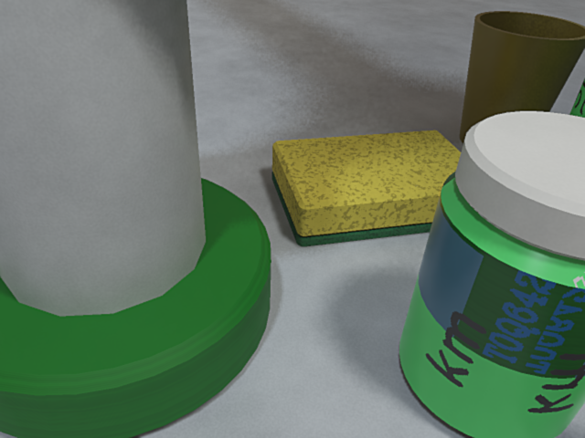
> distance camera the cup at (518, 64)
Seen from the camera, the cup at (518, 64) lies at a depth of 288 millimeters.
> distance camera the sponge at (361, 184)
Seen from the camera, the sponge at (361, 184) lies at a depth of 244 millimeters.
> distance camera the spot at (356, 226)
Seen from the camera, the spot at (356, 226) lies at a depth of 241 millimeters.
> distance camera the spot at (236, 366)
Seen from the camera, the spot at (236, 366) lies at a depth of 171 millimeters.
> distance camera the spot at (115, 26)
Seen from the camera, the spot at (115, 26) lies at a depth of 110 millimeters.
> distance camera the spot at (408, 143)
Seen from the camera, the spot at (408, 143) lies at a depth of 284 millimeters.
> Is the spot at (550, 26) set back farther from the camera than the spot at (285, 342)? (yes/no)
yes
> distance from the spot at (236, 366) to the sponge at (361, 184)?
The straight-line distance between the spot at (236, 366) and the sponge at (361, 184) is 116 millimeters.
